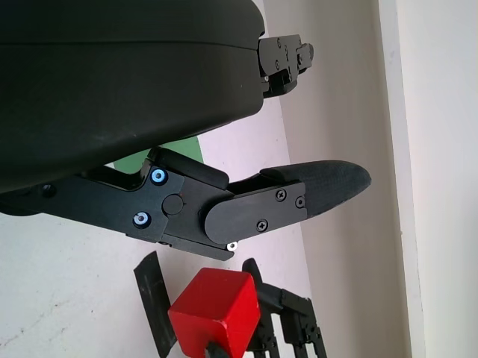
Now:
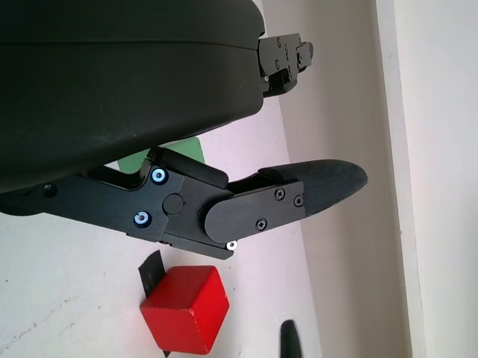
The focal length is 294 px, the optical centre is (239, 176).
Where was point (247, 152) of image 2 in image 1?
[247, 151]
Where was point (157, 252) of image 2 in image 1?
[154, 253]
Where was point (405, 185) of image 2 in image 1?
[407, 185]
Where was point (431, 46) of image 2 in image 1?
[434, 45]
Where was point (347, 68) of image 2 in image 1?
[349, 67]
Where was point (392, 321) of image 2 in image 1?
[392, 323]
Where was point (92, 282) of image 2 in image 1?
[84, 285]
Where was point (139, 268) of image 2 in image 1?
[134, 270]
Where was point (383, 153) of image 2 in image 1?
[384, 153]
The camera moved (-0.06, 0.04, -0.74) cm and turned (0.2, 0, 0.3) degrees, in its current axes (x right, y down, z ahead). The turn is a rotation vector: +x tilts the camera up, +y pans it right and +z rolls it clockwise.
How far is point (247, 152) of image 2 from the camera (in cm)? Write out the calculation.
Match in image 1: (247, 151)
Lens distortion: small
With the camera's turn undone = (247, 151) rotated by (-0.2, 0, -0.3) degrees = (247, 152)
Parallax in x = 247 - 247 = 0 px, too small to triangulate
Depth by eye ~ 47.3 cm
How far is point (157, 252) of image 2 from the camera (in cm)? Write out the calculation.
Match in image 1: (154, 253)
Lens distortion: small
With the camera's turn undone = (154, 253) rotated by (-0.2, 0, -0.3) degrees = (154, 255)
Parallax in x = 154 - 157 = -3 px, too small to triangulate
Depth by eye ~ 25.2 cm
